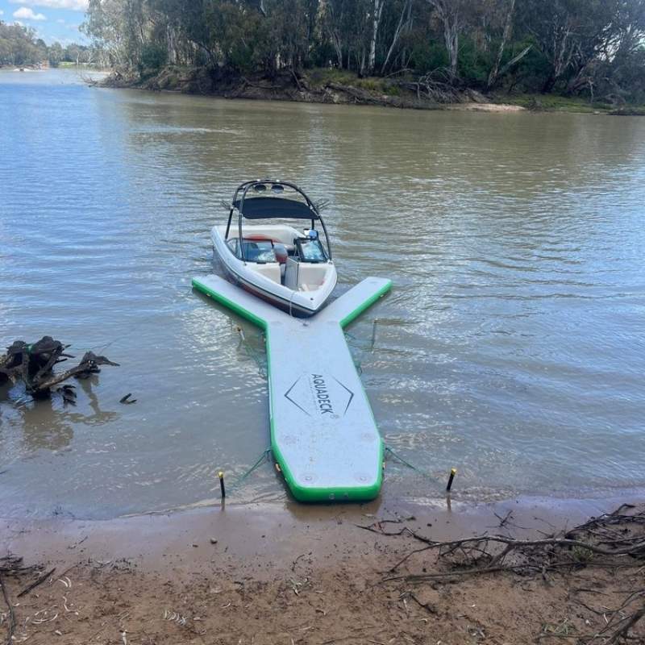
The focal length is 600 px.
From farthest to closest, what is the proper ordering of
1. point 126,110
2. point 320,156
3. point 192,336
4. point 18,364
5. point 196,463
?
1. point 126,110
2. point 320,156
3. point 192,336
4. point 18,364
5. point 196,463

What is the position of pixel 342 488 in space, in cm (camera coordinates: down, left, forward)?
(162, -19, 580)

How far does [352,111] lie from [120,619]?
44819 millimetres

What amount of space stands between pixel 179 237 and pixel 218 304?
4.13 m

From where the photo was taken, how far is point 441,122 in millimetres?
39062

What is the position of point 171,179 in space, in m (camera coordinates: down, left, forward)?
(-4.69, 4.95, 19.55)

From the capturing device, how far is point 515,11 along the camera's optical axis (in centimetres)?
5278

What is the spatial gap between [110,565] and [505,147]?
91.1 feet

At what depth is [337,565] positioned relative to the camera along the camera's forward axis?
4984mm

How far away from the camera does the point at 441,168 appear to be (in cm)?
2261

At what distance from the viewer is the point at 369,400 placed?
7770mm

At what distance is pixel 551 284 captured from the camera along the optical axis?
11.7m

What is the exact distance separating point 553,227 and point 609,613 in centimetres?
1264

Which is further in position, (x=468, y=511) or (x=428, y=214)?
(x=428, y=214)

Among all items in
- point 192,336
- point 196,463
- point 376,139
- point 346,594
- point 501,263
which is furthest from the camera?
point 376,139

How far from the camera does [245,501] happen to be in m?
5.84

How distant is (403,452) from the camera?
6723 millimetres

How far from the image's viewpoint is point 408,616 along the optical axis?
4.33 m

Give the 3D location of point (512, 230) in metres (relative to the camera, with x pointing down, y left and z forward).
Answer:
(-2.33, -4.80, 15.06)

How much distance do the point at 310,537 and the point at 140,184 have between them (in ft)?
52.0

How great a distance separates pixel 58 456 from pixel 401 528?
3797mm

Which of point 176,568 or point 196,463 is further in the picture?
point 196,463

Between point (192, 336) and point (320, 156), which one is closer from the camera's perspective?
point (192, 336)
